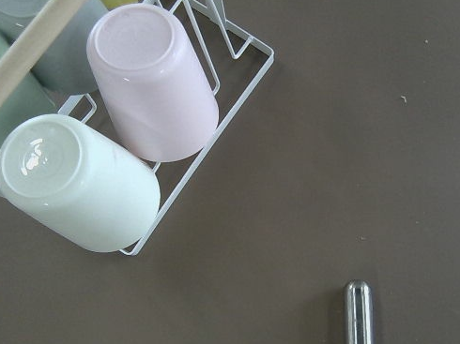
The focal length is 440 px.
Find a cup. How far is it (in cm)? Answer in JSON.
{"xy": [61, 172], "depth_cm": 23.4}
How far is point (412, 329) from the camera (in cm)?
38.5
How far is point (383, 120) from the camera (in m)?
0.412
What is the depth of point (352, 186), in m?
0.403
